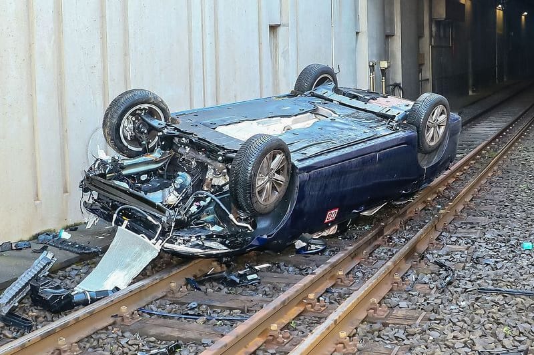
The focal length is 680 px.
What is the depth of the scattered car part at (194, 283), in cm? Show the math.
Opposite edges: (185, 277), (202, 290)
True size ≈ 17.2 cm
Size in the image = √((202 - 185)² + (290 - 277)²) = 21 px
Depth = focal length · true size / size in the image = 680 · 17.2 / 21 = 557.0 cm
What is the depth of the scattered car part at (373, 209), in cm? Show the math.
Opposite edges: (360, 214), (387, 203)
True size ≈ 33.0 cm
Size in the image = √((387 - 360)² + (214 - 203)²) = 29 px
Depth = focal length · true size / size in the image = 680 · 33.0 / 29 = 773.8 cm
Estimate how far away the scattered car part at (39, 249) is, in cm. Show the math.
Opposite edges: (32, 251), (48, 246)
True size ≈ 17.2 cm
Size in the image = √((48 - 32)² + (251 - 246)²) = 17 px
Depth = focal length · true size / size in the image = 680 · 17.2 / 17 = 688.0 cm
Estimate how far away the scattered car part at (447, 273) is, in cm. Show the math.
Opposite edges: (428, 255), (442, 290)
True size ≈ 31.8 cm
Size in the image = √((442 - 428)² + (290 - 255)²) = 38 px
Depth = focal length · true size / size in the image = 680 · 31.8 / 38 = 569.1 cm
